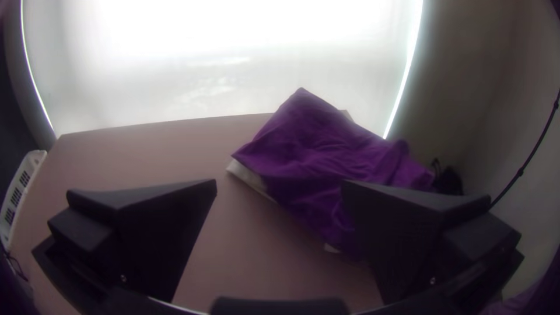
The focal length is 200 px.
Question: Compute the depth of point x=222, y=109 in camera coordinates.
a: 39.1 cm
b: 68.4 cm
Answer: b

Question: Measure how far point x=250, y=172 and point x=286, y=38 are from each other.
a: 41.5 cm
b: 66.1 cm
c: 26.1 cm
Answer: a

Question: From where the camera stands, is point x=401, y=151 or point x=250, y=172 closer?
a: point x=250, y=172
b: point x=401, y=151
Answer: b

Question: Range to point x=219, y=200?
a: 19.1 cm
b: 34.6 cm
Answer: b

Question: Tell which is farther away: point x=322, y=69 or point x=328, y=210.
a: point x=328, y=210
b: point x=322, y=69
Answer: b

Question: Give me the depth of point x=286, y=38.
a: 55.8 cm
b: 32.7 cm
Answer: a

Question: Measure point x=401, y=151 to point x=322, y=69, straight line.
a: 27.5 cm
b: 42.4 cm
Answer: b

